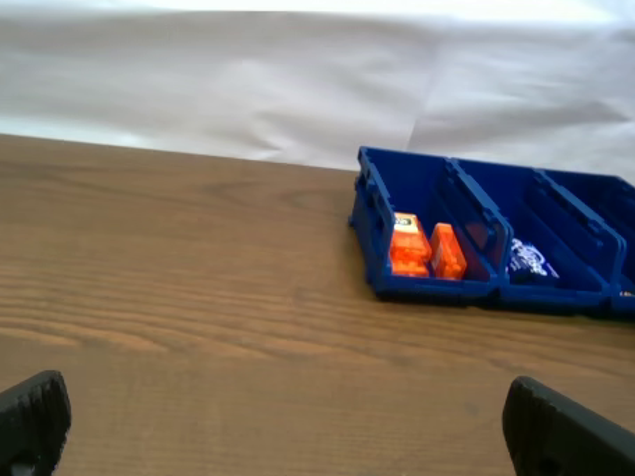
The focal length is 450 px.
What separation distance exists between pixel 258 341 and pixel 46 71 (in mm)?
466

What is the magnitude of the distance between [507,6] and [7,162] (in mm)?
631

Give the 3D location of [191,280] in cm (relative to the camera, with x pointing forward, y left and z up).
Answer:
(38.6, 11.0, -3.7)

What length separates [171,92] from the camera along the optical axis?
57.4 cm

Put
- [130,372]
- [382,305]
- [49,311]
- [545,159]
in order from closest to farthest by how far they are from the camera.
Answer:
[130,372]
[49,311]
[382,305]
[545,159]

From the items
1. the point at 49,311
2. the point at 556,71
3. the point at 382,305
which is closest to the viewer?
the point at 49,311

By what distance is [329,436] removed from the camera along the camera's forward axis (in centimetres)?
28.2

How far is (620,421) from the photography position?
0.34m

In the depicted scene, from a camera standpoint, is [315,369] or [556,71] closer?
[315,369]

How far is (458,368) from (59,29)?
0.57 metres

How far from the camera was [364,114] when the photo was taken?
60.9 centimetres

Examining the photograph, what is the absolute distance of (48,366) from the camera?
0.930 ft

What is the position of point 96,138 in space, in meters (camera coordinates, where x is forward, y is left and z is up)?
(0.594, 0.304, 0.137)

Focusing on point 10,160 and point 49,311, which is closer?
point 49,311

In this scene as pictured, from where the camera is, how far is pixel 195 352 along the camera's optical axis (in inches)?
12.51

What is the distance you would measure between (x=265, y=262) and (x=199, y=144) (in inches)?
10.47

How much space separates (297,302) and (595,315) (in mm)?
284

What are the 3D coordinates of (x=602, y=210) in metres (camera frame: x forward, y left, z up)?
(0.538, -0.321, 0.031)

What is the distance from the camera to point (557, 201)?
478 mm

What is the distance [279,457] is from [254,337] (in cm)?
9.8

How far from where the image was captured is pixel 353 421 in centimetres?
29.4

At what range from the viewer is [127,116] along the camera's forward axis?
58.4cm
